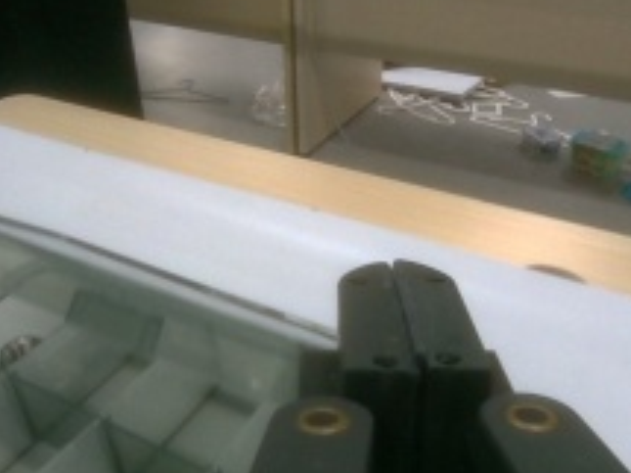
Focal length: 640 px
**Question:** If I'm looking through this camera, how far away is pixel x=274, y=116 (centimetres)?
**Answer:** Roughly 222.9 centimetres from the viewpoint.

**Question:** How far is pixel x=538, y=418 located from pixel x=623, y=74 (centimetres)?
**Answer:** That's roughly 163.6 centimetres.

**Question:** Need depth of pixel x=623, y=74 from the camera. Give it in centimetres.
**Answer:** 149.3 centimetres.

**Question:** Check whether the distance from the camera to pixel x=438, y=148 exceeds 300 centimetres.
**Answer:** No.

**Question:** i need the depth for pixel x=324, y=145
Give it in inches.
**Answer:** Estimated at 80.1 inches.

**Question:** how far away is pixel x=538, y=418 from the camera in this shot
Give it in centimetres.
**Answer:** 6.9 centimetres, roughly.

